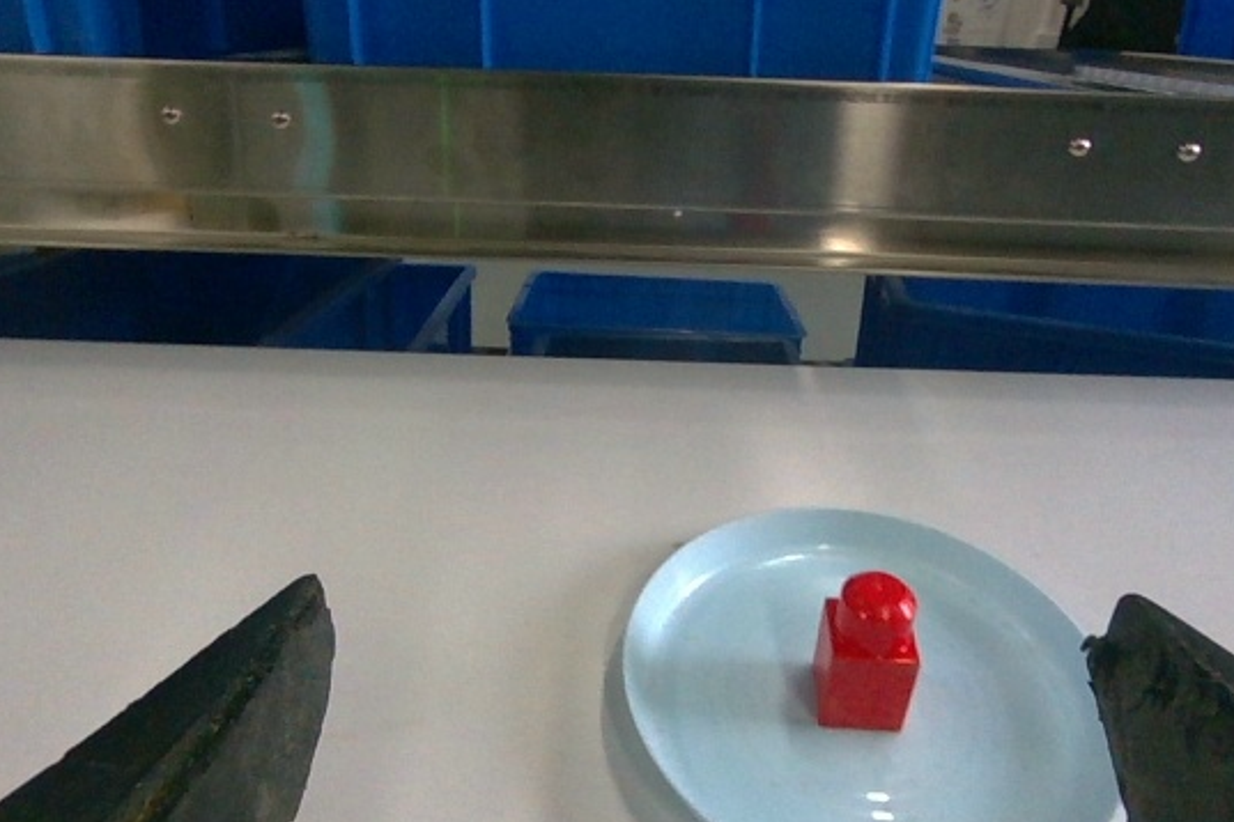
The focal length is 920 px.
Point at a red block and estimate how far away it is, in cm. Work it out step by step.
Location: (867, 653)
Edge pixels: (863, 728), (873, 572)
Apparent span = sqrt((873 - 863)**2 + (728 - 572)**2) = 156 px
Real span ~ 5.9 cm
Depth = focal length * real span / apparent span = 920 * 5.9 / 156 = 34.8 cm
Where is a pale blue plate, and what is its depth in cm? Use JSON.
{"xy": [800, 797], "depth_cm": 31.1}
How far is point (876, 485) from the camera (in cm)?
47.5
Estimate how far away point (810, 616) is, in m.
0.384
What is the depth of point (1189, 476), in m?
0.493
